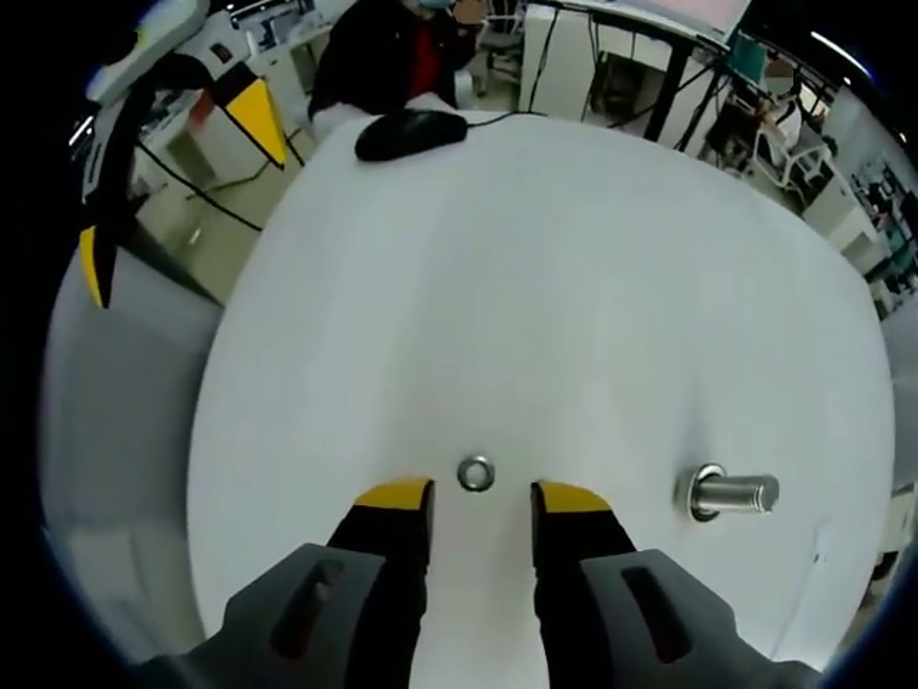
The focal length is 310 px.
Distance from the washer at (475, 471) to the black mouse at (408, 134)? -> They're about 26.9 cm apart.
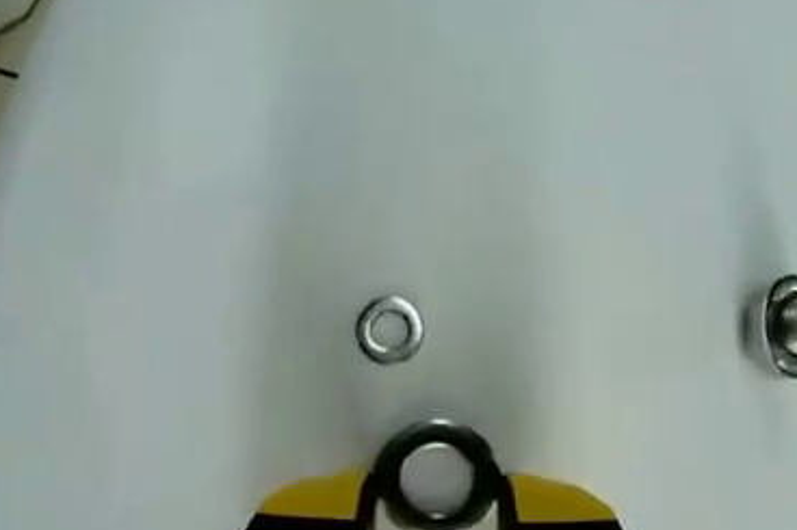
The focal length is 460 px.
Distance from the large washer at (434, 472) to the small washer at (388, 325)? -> They're about 4.4 cm apart.
